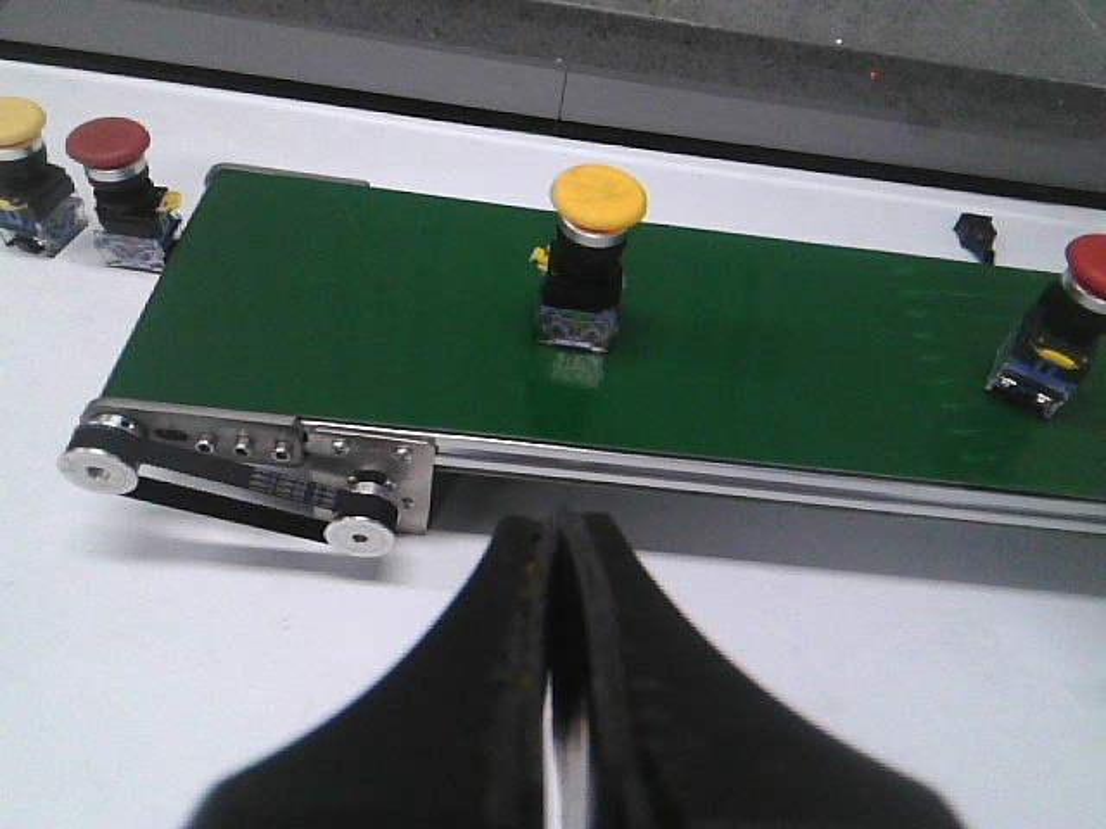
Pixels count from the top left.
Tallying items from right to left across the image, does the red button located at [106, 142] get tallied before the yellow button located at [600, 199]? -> No
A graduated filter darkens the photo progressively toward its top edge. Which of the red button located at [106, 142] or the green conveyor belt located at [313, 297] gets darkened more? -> The red button
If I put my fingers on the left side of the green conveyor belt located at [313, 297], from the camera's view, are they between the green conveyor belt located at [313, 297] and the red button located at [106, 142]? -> Yes
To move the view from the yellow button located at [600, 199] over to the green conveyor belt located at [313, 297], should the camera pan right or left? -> Left
